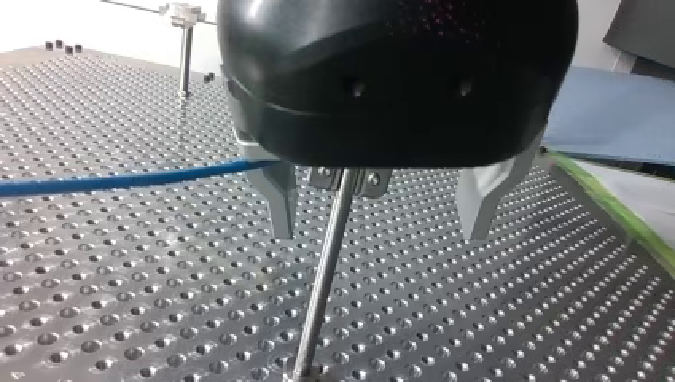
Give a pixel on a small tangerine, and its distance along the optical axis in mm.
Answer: not in frame
